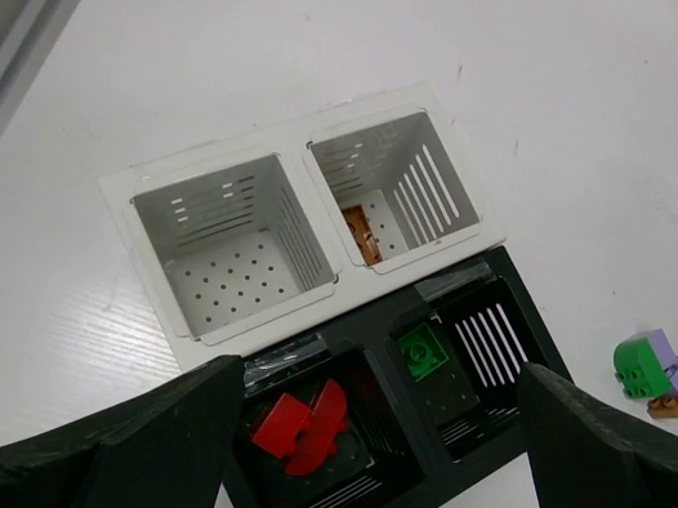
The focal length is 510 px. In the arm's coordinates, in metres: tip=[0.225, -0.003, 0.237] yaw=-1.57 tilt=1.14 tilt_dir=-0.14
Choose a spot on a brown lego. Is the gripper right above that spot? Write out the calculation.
Brown lego: pixel (660, 406)
Where the gripper would land: (302, 404)
Error right in the image: about 0.312 m
Error up in the image: about 0.006 m
Image right, in the arm's axes = (cos(yaw), sin(yaw)) = (cos(-1.57), sin(-1.57)) = (0.001, -1.000)
Image up, in the arm's axes = (-sin(yaw), cos(yaw)) = (1.000, 0.001)
Move = error right * image right + error up * image up = 0.312 * (0.001, -1.000) + 0.006 * (1.000, 0.001) = (0.006, -0.312) m
Goal = tip + move = (0.225, -0.003) + (0.006, -0.312) = (0.231, -0.315) m
Length of the move = sqrt(0.006^2 + (-0.312)^2) = 0.312 m
Lined up (within 0.02 m)? 0.312 >= 0.02, so no
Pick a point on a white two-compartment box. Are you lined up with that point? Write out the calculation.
White two-compartment box: pixel (233, 226)
Where the gripper would land: (302, 404)
Error right in the image: about -0.051 m
Error up in the image: about 0.113 m
Image right, in the arm's axes = (cos(yaw), sin(yaw)) = (cos(-1.57), sin(-1.57)) = (0.001, -1.000)
Image up, in the arm's axes = (-sin(yaw), cos(yaw)) = (1.000, 0.001)
Move = error right * image right + error up * image up = -0.051 * (0.001, -1.000) + 0.113 * (1.000, 0.001) = (0.113, 0.051) m
Goal = tip + move = (0.225, -0.003) + (0.113, 0.051) = (0.338, 0.048) m
Length of the move = sqrt(0.113^2 + 0.051^2) = 0.124 m
Lined up (within 0.02 m)? 0.124 >= 0.02, so no
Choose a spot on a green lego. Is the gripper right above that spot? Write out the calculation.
Green lego: pixel (639, 373)
Where the gripper would land: (302, 404)
Error right in the image: about 0.281 m
Error up in the image: about 0.033 m
Image right, in the arm's axes = (cos(yaw), sin(yaw)) = (cos(-1.57), sin(-1.57)) = (0.001, -1.000)
Image up, in the arm's axes = (-sin(yaw), cos(yaw)) = (1.000, 0.001)
Move = error right * image right + error up * image up = 0.281 * (0.001, -1.000) + 0.033 * (1.000, 0.001) = (0.033, -0.281) m
Goal = tip + move = (0.225, -0.003) + (0.033, -0.281) = (0.258, -0.284) m
Length of the move = sqrt(0.033^2 + (-0.281)^2) = 0.283 m
Lined up (within 0.02 m)? 0.283 >= 0.02, so no
